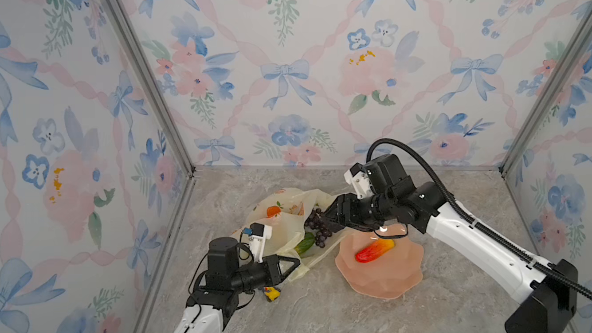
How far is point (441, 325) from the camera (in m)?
0.88
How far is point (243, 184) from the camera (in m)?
1.20
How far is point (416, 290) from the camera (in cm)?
94.0
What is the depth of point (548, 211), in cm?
105.5
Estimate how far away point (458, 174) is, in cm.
124.1
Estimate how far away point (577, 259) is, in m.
0.94
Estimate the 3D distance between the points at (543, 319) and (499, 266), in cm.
8.6
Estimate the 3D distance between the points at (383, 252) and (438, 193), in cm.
44.0
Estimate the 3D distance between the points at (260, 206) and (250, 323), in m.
0.34
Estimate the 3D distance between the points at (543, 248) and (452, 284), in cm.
37.7
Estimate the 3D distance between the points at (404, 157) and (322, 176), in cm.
32.4
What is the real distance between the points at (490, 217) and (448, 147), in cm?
29.4
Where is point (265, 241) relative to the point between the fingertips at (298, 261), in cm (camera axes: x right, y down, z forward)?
-7.0, -5.5, -5.3
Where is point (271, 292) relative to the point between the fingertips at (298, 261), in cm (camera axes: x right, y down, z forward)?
-8.1, 10.1, 9.2
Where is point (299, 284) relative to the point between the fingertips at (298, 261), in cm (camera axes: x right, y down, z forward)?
-0.9, 8.9, 13.3
